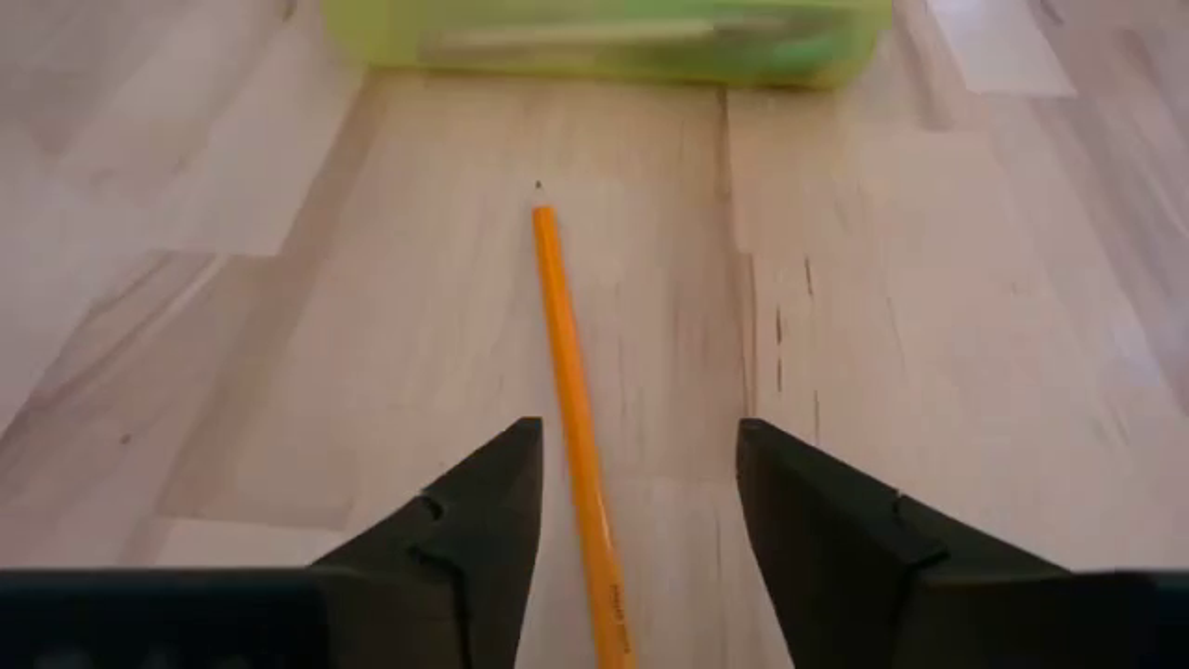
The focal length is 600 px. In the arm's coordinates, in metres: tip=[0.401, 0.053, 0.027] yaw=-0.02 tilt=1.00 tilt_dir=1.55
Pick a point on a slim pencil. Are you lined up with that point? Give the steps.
Slim pencil: pixel (573, 428)
Spot straight below the gripper: (636, 513)
Gap right in the picture ≈ -0.015 m
Gap up in the picture ≈ 0.020 m
Picture right, in the arm's axes = (cos(yaw), sin(yaw)) = (cos(-0.02), sin(-0.02)) = (1.000, -0.020)
Picture up, in the arm's axes = (-sin(yaw), cos(yaw)) = (0.020, 1.000)
Move = gap right × picture right + gap up × picture up = -0.015 × (1.000, -0.020) + 0.020 × (0.020, 1.000) = (-0.015, 0.020) m
Goal = tip + move = (0.401, 0.053) + (-0.015, 0.020) = (0.386, 0.073) m
Distance to move = √((-0.015)² + 0.020²) = 0.025 m
Lined up (within 0.02 m)? 0.025 ≥ 0.02, so no
